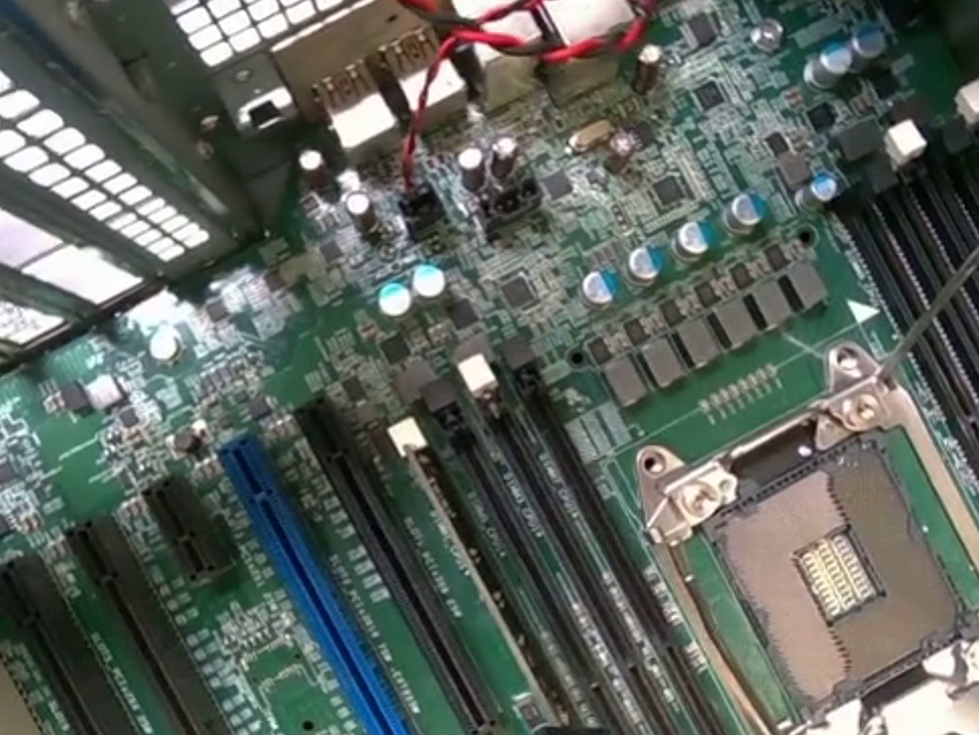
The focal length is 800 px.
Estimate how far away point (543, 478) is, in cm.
19.8
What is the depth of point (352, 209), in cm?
18.6
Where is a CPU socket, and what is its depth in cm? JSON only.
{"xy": [840, 567], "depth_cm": 20.3}
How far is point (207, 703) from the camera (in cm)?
19.5
